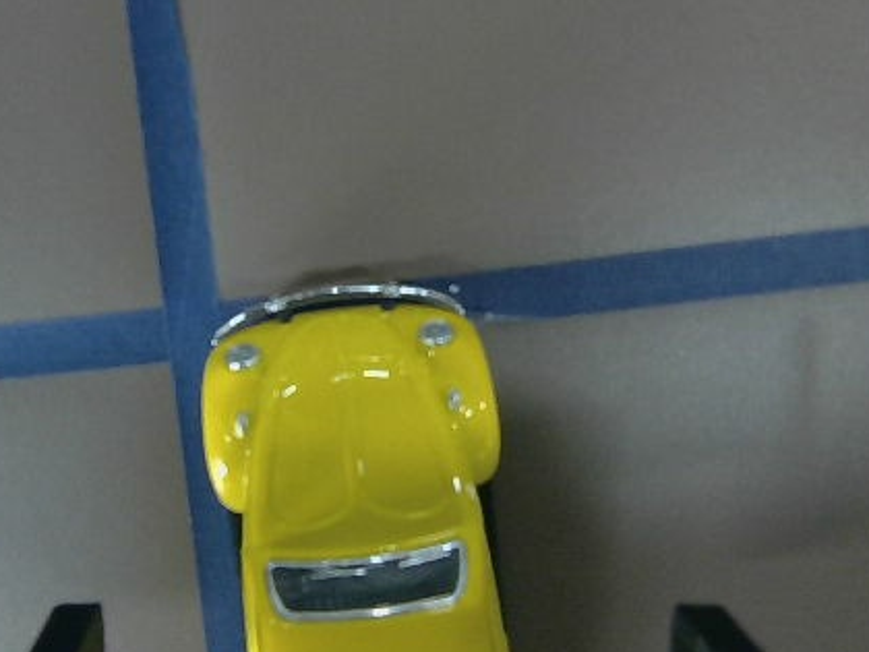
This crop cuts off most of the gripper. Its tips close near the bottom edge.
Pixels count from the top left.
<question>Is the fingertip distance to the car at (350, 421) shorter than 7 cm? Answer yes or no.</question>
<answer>Yes.</answer>
